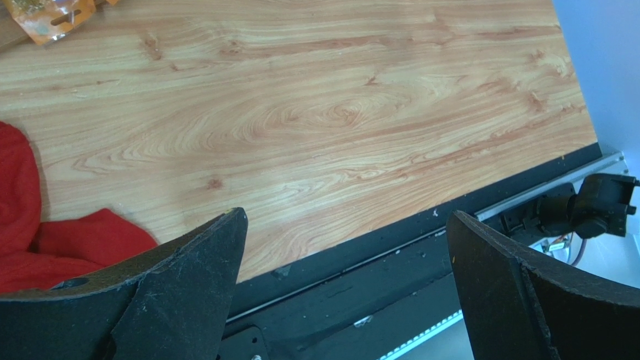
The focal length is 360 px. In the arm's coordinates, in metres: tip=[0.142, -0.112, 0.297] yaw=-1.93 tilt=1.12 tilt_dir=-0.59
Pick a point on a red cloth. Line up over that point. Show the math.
Red cloth: pixel (47, 253)
Where the gripper would land: (243, 231)
Error right in the picture: about -0.175 m
Error up in the picture: about -0.023 m
Picture right, in the arm's axes = (cos(yaw), sin(yaw)) = (cos(-1.93), sin(-1.93)) = (-0.352, -0.936)
Picture up, in the arm's axes = (-sin(yaw), cos(yaw)) = (0.936, -0.352)
Move = error right * picture right + error up * picture up = -0.175 * (-0.352, -0.936) + (-0.023) * (0.936, -0.352) = (0.040, 0.172) m
New position = tip + move = (0.142, -0.112) + (0.040, 0.172) = (0.182, 0.060) m
Length of the move = sqrt(0.040^2 + 0.172^2) = 0.177 m
Lined up already (within 0.02 m)? 0.177 >= 0.02, so no
